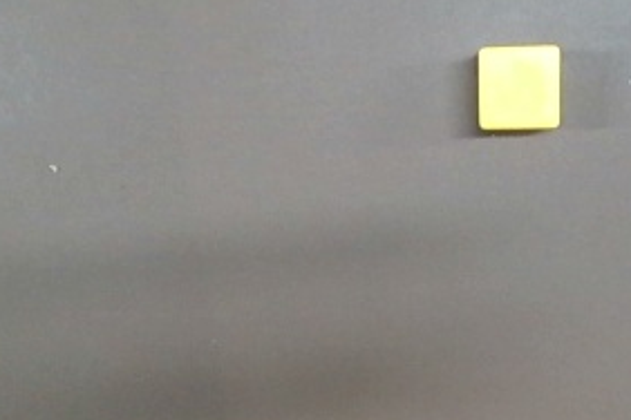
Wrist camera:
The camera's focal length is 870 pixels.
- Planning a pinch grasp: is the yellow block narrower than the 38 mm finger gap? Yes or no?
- no
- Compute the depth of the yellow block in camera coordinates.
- about 561 mm
